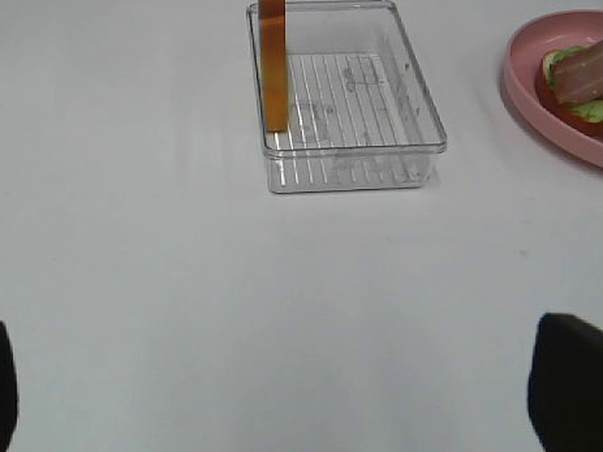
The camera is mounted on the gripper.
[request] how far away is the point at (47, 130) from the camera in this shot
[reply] The camera is 0.500m from the point at (47, 130).
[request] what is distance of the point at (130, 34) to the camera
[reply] Maybe 0.589m.
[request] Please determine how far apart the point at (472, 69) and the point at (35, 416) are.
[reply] Estimated: 0.457m.
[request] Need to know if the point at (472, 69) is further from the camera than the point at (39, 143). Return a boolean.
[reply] True
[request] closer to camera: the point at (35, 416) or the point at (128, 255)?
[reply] Going with the point at (35, 416).
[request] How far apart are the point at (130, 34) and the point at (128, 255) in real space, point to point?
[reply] I'd say 0.258m.
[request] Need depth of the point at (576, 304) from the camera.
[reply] Around 0.437m.
